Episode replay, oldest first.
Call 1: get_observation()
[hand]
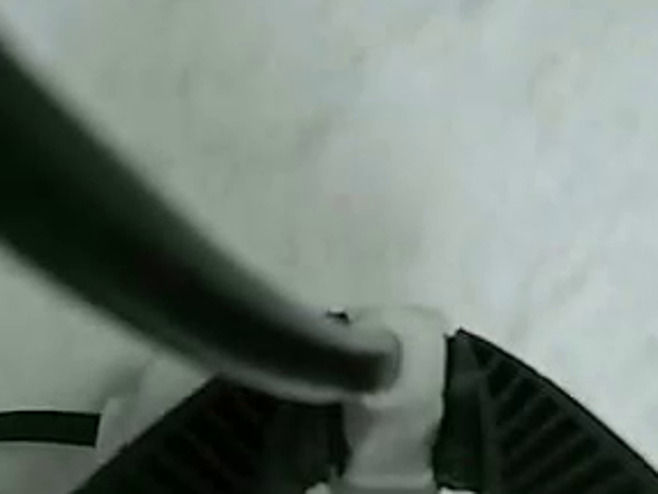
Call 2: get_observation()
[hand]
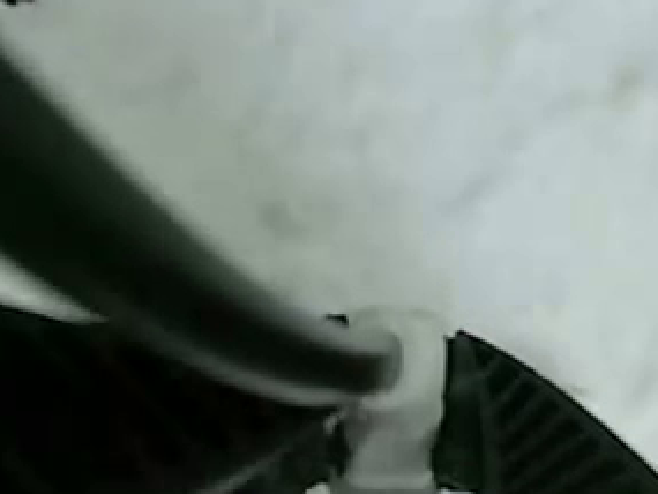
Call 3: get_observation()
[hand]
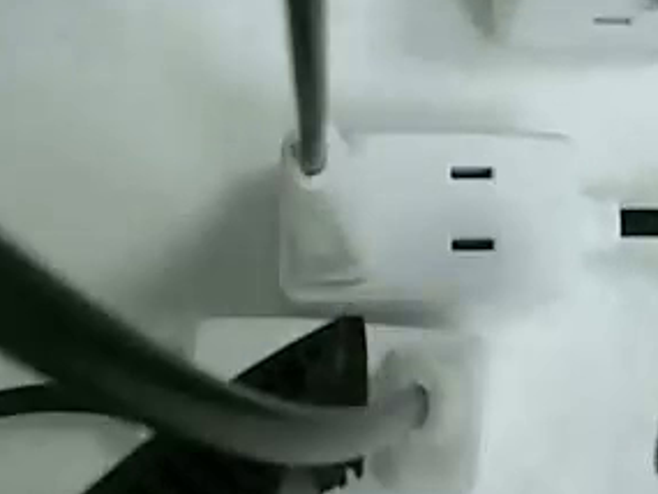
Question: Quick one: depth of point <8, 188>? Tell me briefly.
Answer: The depth is 0.198 m.

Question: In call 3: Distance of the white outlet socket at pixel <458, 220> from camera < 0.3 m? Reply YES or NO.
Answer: YES

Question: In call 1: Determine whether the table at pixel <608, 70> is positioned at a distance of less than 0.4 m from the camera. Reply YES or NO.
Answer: YES

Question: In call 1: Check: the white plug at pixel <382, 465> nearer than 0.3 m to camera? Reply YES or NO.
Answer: YES

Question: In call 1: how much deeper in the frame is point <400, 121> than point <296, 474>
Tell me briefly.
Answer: Point <400, 121> is farther by 0.068 m.

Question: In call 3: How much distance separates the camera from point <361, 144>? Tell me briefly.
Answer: I'd say 0.177 m.

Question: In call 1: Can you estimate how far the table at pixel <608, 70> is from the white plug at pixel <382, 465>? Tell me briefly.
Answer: They're about 0.093 m apart.

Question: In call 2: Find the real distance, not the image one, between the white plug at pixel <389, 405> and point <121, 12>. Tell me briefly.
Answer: Around 0.144 m.

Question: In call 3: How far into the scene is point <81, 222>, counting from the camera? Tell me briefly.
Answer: 0.196 m from the camera.

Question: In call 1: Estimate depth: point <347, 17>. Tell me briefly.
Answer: Its depth is about 0.193 m.

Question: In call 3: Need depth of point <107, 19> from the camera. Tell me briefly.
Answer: 0.205 m or so.

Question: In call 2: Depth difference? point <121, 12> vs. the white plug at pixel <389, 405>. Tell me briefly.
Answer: Estimated 0.113 m.

